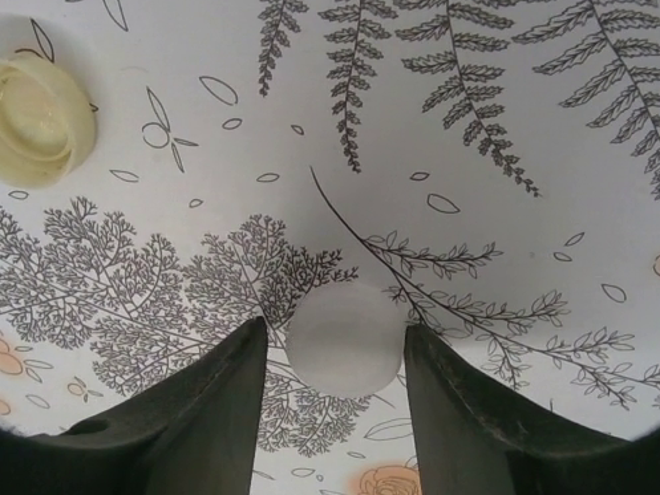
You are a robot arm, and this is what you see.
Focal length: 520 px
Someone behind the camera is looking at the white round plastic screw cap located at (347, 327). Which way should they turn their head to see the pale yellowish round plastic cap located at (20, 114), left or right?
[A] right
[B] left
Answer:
B
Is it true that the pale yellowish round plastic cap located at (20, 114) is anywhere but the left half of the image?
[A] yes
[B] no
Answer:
B
